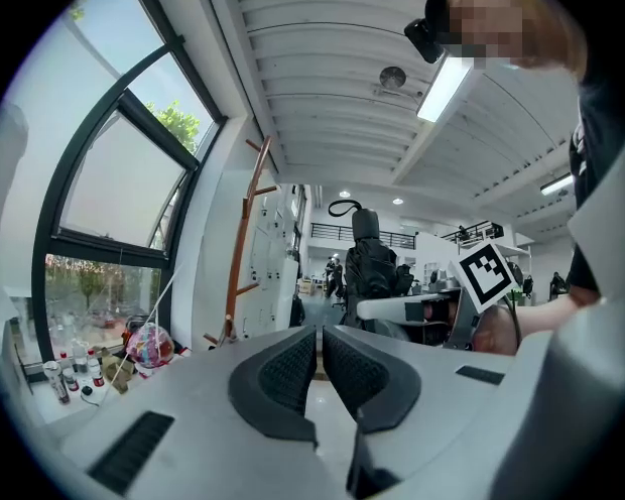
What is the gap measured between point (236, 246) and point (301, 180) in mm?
2174

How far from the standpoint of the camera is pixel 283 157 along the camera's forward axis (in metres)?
2.175

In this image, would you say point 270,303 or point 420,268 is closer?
point 270,303

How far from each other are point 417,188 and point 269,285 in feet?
8.680

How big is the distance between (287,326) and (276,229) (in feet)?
4.608

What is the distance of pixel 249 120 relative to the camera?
1.216 meters

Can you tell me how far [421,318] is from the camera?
0.427 ft

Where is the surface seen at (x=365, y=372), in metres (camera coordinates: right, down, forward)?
(0.025, 0.059, 0.059)

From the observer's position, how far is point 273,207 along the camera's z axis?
1240mm

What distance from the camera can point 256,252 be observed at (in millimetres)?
1028

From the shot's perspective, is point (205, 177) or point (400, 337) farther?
point (205, 177)

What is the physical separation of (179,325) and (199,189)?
108.4cm

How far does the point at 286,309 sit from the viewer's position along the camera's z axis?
1.916m

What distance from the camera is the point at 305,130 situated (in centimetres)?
163.5

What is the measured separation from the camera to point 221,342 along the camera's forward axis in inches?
16.00

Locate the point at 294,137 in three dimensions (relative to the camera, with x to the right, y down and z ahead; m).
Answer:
(-0.240, -1.514, 1.773)

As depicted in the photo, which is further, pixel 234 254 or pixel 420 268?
pixel 420 268

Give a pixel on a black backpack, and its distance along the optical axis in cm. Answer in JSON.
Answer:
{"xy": [371, 275], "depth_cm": 18.1}
